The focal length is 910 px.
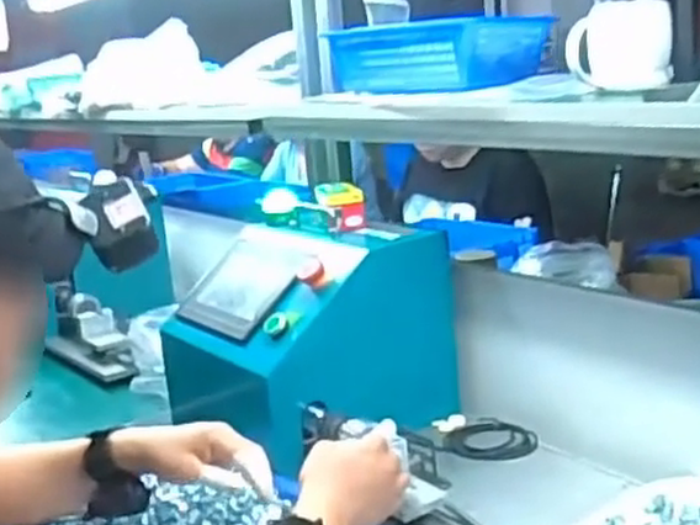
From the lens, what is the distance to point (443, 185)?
239.9 cm

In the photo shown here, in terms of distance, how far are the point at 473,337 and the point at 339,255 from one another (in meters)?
0.204

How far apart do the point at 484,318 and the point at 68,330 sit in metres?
0.876

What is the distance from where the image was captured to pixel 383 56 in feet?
4.246

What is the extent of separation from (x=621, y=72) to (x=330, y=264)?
0.415 m

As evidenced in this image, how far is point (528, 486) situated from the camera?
40.67 inches

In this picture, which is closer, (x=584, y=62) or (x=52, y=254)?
(x=52, y=254)

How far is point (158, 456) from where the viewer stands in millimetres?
919

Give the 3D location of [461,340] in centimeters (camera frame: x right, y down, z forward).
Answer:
(14.8, 10.4, 120.0)

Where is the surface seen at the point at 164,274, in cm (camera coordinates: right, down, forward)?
(-38.9, 2.5, 190.1)

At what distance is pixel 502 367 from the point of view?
1157mm

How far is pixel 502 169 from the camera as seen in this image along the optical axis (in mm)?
2316

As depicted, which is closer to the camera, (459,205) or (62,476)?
(62,476)

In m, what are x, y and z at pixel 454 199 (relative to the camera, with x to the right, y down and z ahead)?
(0.274, -0.167, 2.379)

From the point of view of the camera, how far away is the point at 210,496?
3.406 ft

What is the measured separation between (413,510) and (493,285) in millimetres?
328

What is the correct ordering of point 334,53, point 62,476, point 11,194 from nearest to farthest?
point 11,194 → point 62,476 → point 334,53

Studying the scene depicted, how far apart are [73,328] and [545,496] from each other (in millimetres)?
967

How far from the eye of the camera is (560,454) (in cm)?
110.3

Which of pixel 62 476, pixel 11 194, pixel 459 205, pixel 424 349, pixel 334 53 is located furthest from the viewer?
pixel 459 205

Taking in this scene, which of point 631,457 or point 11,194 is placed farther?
point 631,457

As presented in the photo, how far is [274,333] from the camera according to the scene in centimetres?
107.5
